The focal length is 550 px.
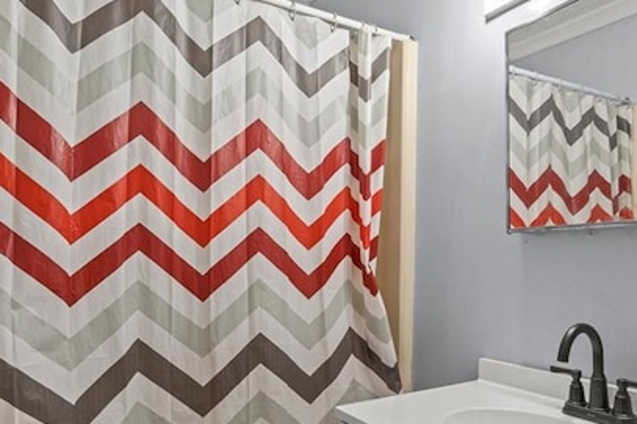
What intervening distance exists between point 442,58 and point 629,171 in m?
0.79

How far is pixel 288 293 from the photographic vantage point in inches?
67.8

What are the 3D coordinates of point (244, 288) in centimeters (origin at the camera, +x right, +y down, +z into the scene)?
(-22, 23, 167)

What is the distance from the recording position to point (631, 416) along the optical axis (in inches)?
42.5

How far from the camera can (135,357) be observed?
1.54 metres

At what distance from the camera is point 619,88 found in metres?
1.25

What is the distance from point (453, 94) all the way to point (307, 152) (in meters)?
0.50

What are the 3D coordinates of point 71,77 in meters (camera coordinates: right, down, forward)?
(-0.64, -0.35, 1.53)

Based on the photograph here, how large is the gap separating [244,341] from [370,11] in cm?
133

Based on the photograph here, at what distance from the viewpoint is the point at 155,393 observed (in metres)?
1.56

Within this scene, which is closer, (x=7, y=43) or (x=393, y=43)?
(x=7, y=43)

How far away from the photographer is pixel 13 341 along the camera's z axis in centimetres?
140

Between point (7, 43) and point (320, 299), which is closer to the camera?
point (7, 43)

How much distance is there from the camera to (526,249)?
57.4 inches

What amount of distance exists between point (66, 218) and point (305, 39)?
2.96ft

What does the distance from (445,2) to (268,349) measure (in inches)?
48.5

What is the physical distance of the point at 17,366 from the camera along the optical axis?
1.40 m

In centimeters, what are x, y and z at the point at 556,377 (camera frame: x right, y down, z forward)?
(59, 41, 131)

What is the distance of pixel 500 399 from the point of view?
134 cm

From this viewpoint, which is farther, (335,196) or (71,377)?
(335,196)

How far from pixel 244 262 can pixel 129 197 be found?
369 mm
